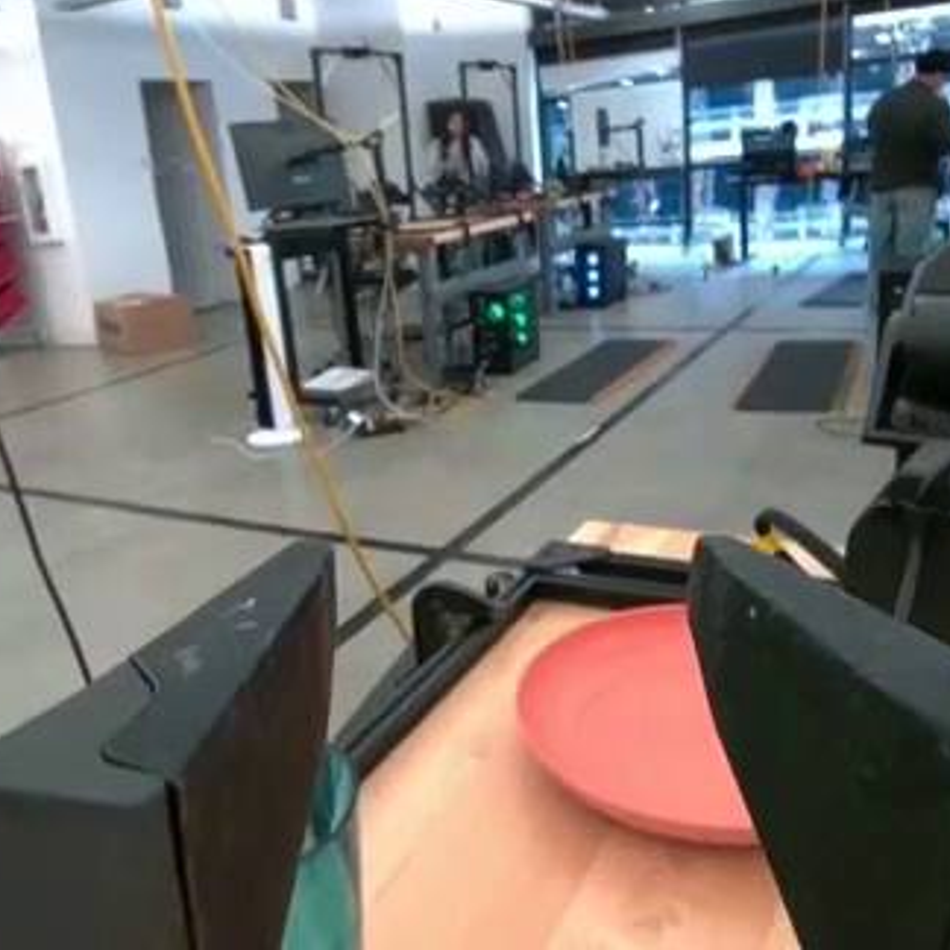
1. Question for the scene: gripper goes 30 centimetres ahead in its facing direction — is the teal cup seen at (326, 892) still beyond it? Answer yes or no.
No.
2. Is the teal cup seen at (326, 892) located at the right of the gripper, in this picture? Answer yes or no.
No.
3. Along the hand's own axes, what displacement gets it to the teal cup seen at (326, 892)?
Left by 4.6 centimetres / down by 20.7 centimetres / forward by 15.7 centimetres.
